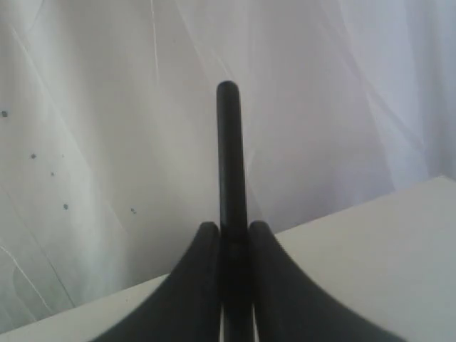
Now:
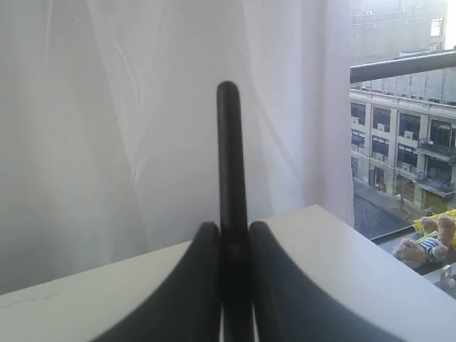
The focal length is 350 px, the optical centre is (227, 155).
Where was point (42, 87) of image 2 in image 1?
[161, 105]
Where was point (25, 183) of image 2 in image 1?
[161, 188]
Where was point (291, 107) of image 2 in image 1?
[402, 74]
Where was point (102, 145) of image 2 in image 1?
[217, 147]
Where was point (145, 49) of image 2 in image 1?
[242, 51]
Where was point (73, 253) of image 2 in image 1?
hidden
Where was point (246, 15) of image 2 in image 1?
out of view
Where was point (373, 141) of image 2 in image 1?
out of view
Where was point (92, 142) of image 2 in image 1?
[208, 145]
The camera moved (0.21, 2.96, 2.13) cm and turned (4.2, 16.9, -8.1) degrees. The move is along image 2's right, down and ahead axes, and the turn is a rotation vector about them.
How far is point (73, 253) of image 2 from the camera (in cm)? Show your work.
Same point in image 1: hidden, so can't triangulate
Depth ≈ 59.3 cm
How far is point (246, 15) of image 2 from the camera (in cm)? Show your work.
Same point in image 1: out of view, so can't triangulate
Depth ≈ 58.0 cm
